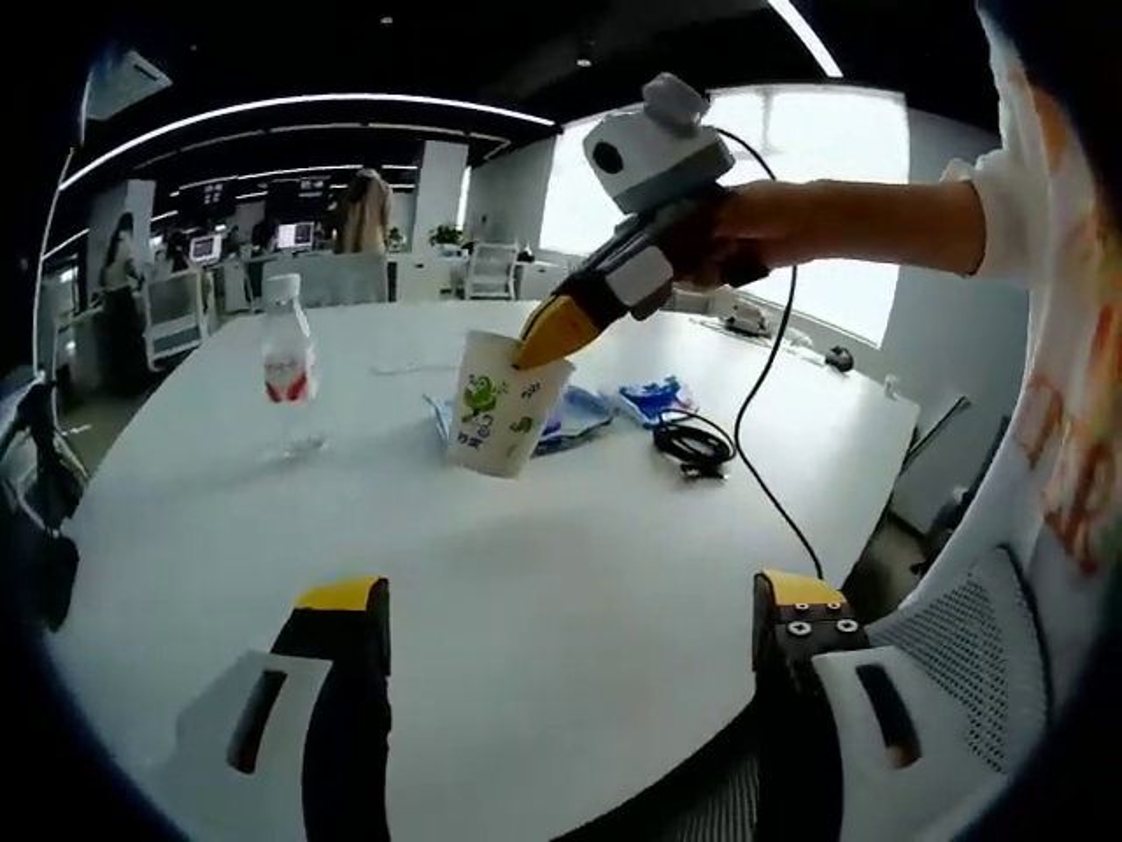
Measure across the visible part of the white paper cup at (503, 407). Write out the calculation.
True size ~ 5.9 cm
Opposite edges: (454, 393), (547, 420)
Size in pixels = sqrt((547 - 454)**2 + (420 - 393)**2) = 97 px
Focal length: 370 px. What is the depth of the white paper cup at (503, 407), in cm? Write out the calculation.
Distance = focal length * true size / size in pixels = 370 * 5.9 / 97 = 22.5 cm
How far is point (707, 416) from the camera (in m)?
0.54
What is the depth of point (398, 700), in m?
0.14
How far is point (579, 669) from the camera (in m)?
0.18
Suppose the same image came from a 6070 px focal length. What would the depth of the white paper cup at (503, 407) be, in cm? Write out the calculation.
Distance = focal length * true size / size in pixels = 6070 * 5.9 / 97 = 369.2 cm
